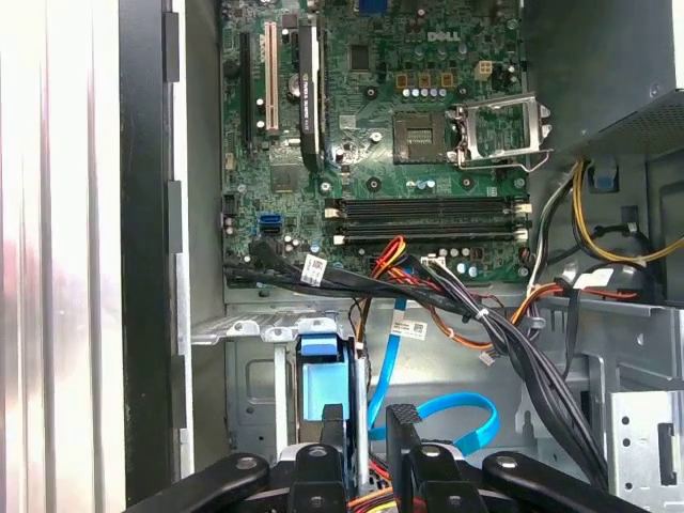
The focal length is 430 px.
Looking at the blue carrier located at (320, 386) and the motherboard located at (352, 160), what sits nearer the lens is the blue carrier.
In this image, the depth of point (126, 60) is roughly 180 mm.
The vector from the blue carrier located at (320, 386) to point (408, 120) has a length of 235 mm.
In camera coordinates, point (467, 167) has a depth of 337 mm.
A straight line from the motherboard located at (352, 160) to point (126, 60) would be 191 mm long.
Along the camera's viewing axis, point (467, 278) is 340 mm out.
Point (18, 405) lies at roughly 349 mm from the camera.
